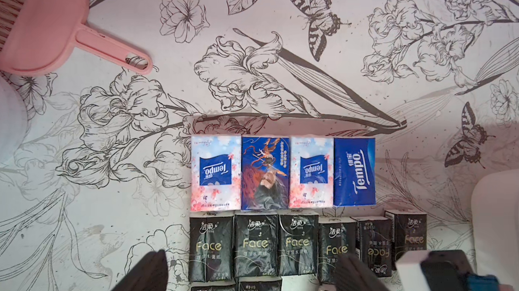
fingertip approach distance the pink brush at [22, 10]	21.0 centimeters
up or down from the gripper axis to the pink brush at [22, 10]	up
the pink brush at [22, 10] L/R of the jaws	left
